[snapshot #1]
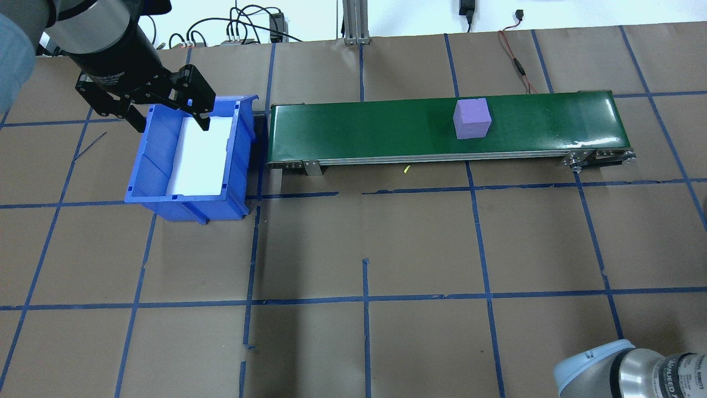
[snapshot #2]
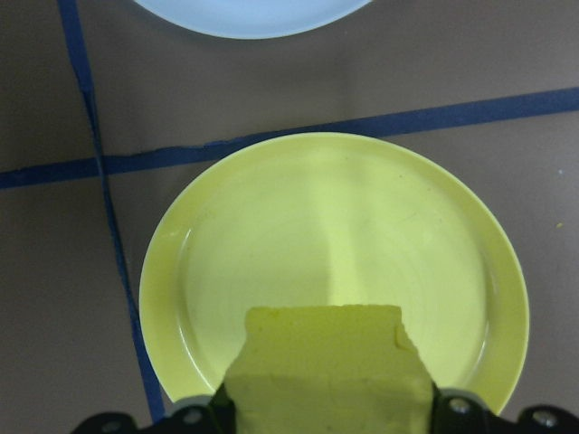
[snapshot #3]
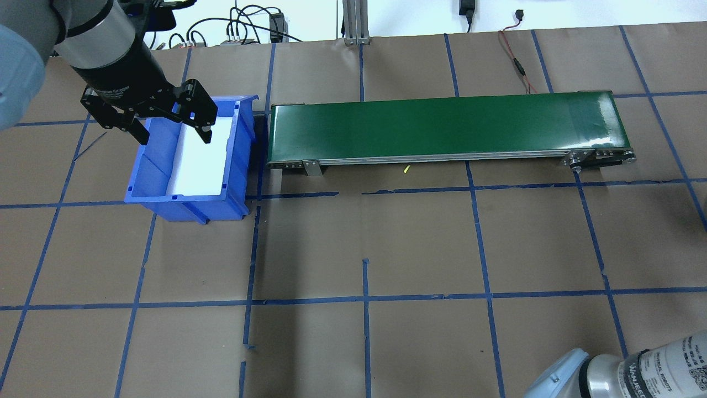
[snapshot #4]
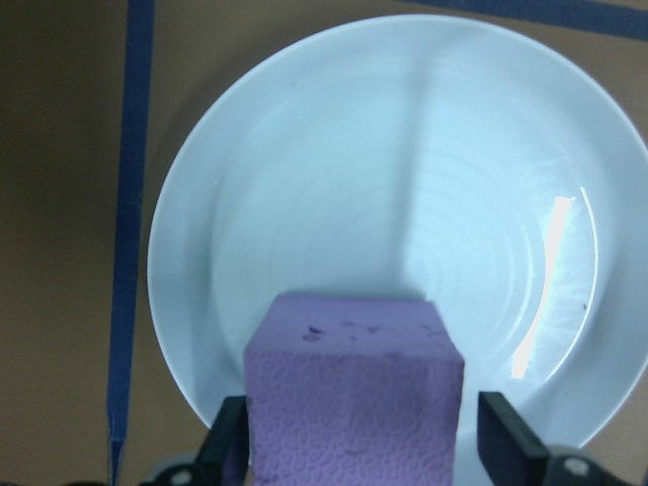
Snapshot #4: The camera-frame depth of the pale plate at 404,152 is 17.7 cm.
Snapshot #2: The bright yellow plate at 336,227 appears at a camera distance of 22.2 cm.
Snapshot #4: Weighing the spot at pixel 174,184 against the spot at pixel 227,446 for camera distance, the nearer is the spot at pixel 227,446.
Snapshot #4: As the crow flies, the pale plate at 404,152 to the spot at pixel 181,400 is 14.3 cm.
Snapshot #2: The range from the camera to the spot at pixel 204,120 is 22.6 cm.
